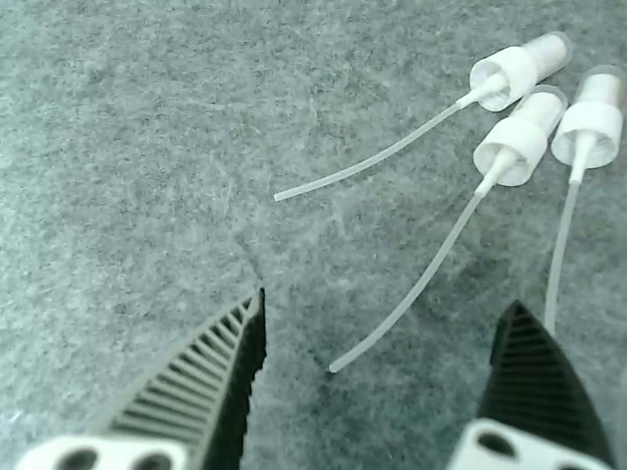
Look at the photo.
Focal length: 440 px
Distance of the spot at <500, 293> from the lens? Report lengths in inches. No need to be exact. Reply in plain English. Relative to the camera, the spot at <500, 293> sits at a depth of 6 in.
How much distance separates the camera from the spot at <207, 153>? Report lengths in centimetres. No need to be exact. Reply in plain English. Along the camera's viewing axis, the spot at <207, 153> is 19 cm out.
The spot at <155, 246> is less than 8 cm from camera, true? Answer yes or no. No
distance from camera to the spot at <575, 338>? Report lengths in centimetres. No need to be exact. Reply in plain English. From where the picture was taken, the spot at <575, 338> is about 16 cm away.
